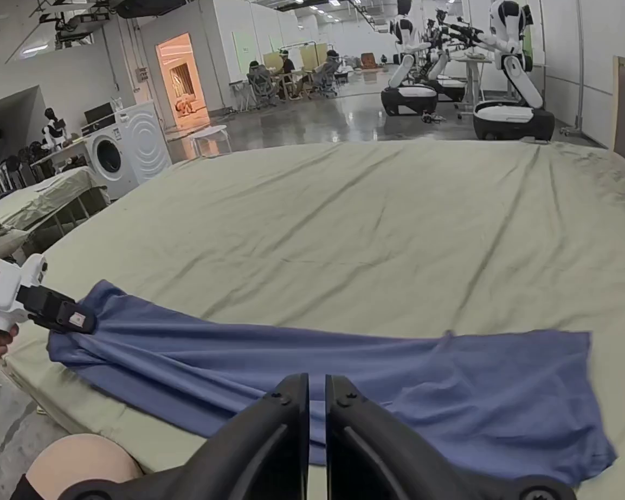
Which has the larger depth value, the point at (344, 324) or the point at (366, 134)?
point at (366, 134)

What's the depth of the point at (179, 93) in this frame? (Unit: millimeters) Number only.
7096

How far does the point at (229, 19) sit from the point at (217, 352)? (Unit: millimeters) Number only.
8382

How far into the scene is the point at (414, 143), counting from the camera? (Unit: millimeters) Number only.
1013

Which one is more in the foreground, the point at (217, 352) or the point at (229, 19)?
point at (217, 352)

Report the depth value at the point at (194, 270). (Unit: millimeters) Number only.
541

